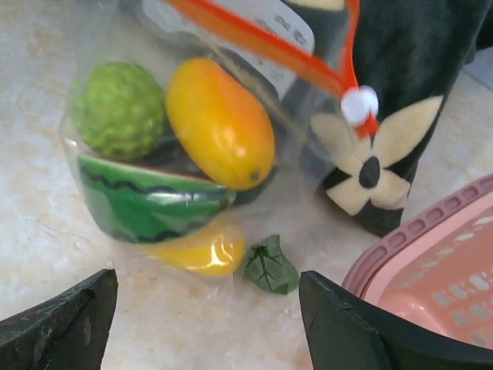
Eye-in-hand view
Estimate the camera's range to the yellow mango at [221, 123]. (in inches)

Approximately 9.9 in

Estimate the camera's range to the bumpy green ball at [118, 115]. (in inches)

Approximately 10.6 in

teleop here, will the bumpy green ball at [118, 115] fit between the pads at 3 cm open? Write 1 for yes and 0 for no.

0

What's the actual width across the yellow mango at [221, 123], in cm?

Approximately 6.5 cm

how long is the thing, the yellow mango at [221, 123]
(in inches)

Approximately 4.1 in

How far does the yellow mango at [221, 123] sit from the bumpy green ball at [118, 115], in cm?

Approximately 7.7 cm

